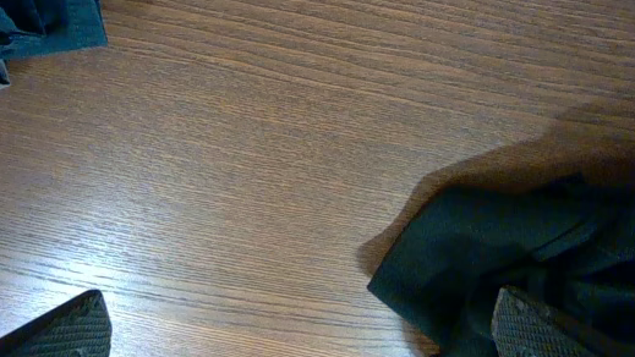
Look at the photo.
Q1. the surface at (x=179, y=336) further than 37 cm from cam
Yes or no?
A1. no

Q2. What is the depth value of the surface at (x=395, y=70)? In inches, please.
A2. 8.3 in

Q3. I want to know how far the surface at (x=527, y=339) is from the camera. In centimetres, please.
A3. 8.3 cm

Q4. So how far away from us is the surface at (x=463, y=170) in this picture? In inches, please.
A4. 9.0 in

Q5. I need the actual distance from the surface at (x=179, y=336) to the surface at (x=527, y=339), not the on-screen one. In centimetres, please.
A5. 25.6 cm

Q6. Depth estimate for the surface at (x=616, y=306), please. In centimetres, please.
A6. 19.6 cm

